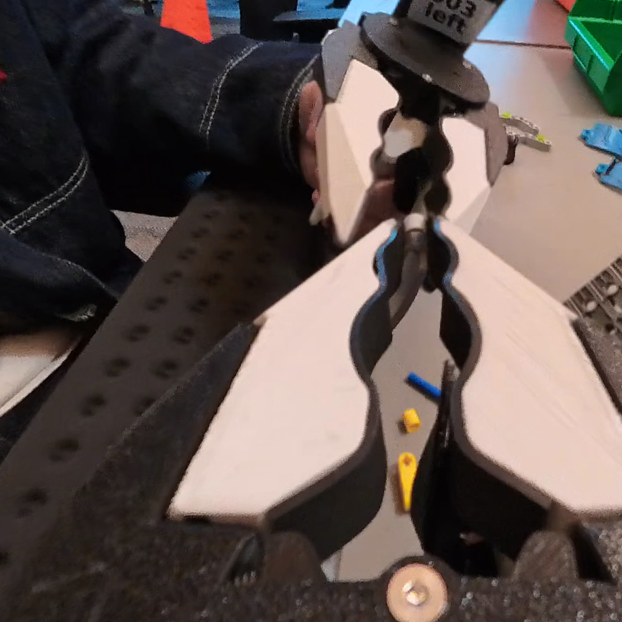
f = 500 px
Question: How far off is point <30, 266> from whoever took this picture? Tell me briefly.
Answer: Roughly 308 millimetres.

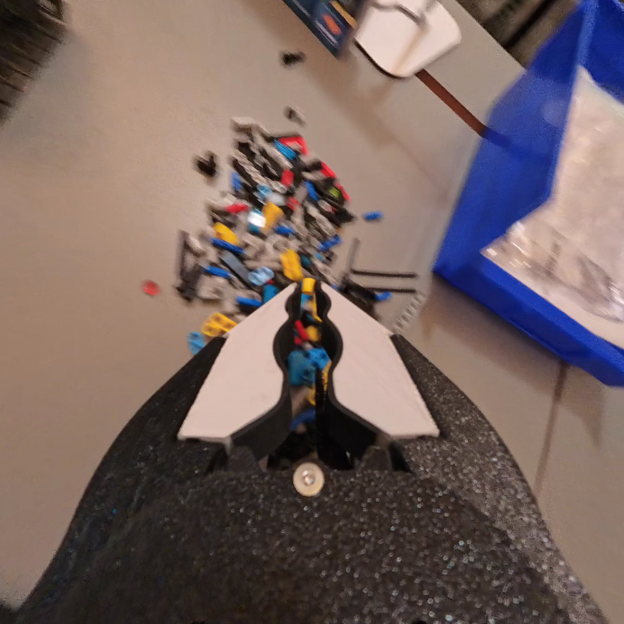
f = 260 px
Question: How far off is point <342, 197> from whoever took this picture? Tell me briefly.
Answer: Roughly 218 millimetres.

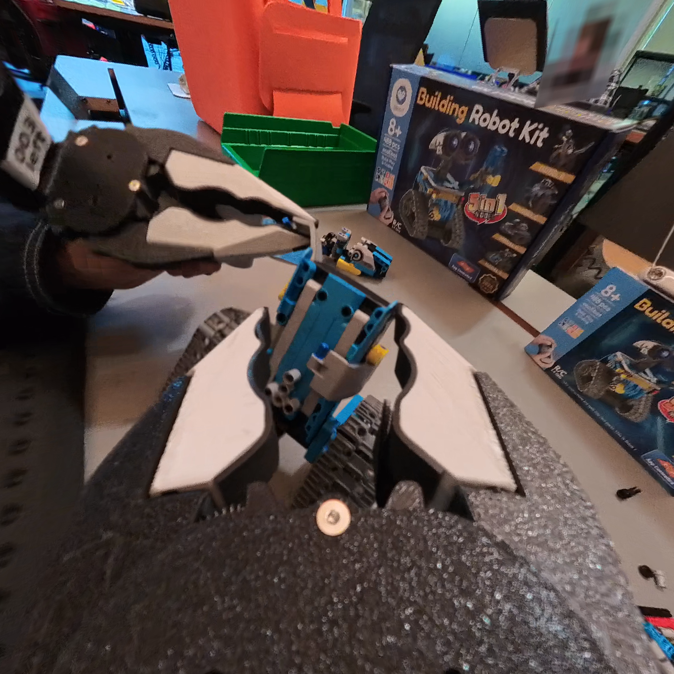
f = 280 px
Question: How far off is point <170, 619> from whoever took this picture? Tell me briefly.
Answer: Roughly 40 millimetres.

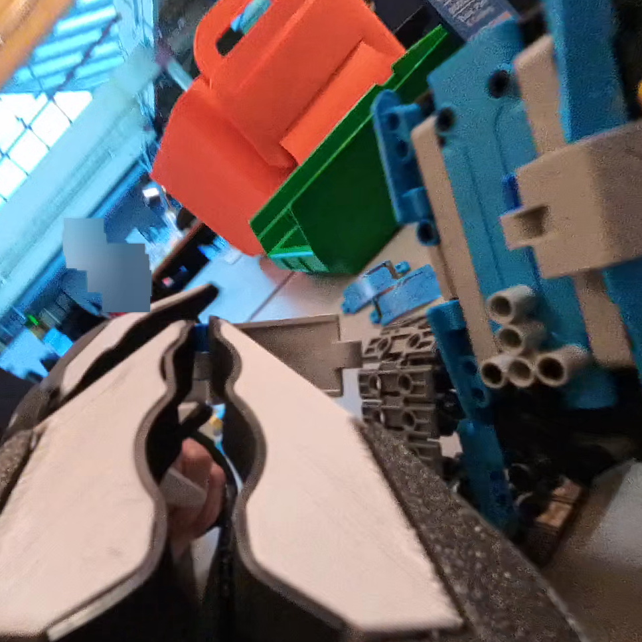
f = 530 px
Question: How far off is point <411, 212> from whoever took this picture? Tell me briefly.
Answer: Roughly 161 millimetres.

